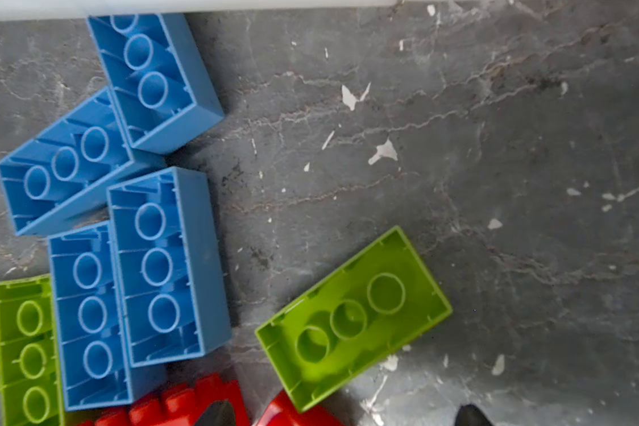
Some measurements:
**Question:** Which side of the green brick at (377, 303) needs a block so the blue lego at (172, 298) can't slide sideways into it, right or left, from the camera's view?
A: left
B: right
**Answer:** A

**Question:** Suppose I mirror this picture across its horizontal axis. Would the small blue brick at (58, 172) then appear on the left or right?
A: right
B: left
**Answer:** B

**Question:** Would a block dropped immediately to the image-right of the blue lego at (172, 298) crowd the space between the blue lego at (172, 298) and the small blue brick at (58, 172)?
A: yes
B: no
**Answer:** B

